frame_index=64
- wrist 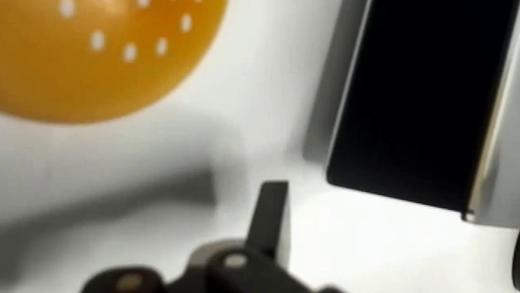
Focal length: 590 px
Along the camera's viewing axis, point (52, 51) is 10.9 cm out.
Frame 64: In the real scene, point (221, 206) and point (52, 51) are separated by 8.1 cm, point to point.
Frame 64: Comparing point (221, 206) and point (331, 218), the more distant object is point (331, 218).
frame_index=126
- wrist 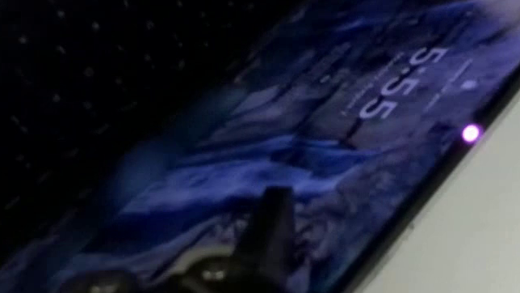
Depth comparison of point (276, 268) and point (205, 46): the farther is point (205, 46).
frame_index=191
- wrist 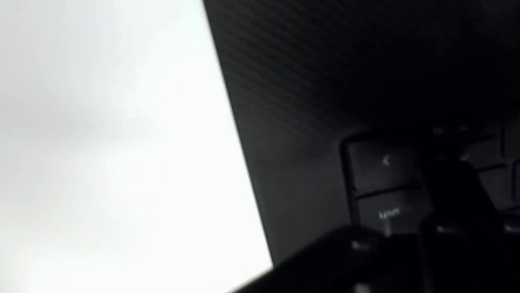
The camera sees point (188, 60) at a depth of 16.3 cm.
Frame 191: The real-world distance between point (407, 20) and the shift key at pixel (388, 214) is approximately 6.1 cm.
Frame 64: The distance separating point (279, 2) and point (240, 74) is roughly 2.6 cm.
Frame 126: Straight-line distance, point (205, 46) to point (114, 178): 8.8 cm.
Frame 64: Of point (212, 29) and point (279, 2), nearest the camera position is point (212, 29).
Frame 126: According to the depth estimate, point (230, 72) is 34.5 cm from the camera.
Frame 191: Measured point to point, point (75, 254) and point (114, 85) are 6.1 cm apart.
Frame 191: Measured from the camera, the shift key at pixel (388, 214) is 18.0 cm away.
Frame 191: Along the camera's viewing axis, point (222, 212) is 19.0 cm out.
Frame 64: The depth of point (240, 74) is 17.3 cm.
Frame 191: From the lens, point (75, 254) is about 19.7 cm away.
